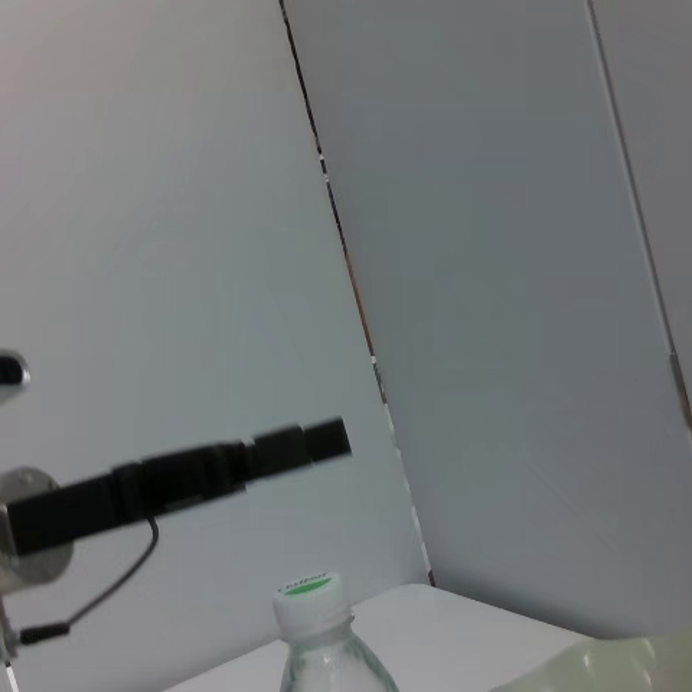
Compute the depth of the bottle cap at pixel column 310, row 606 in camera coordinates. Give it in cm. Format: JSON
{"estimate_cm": 36.4}
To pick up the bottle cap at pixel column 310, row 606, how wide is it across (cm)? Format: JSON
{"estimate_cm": 3.0}
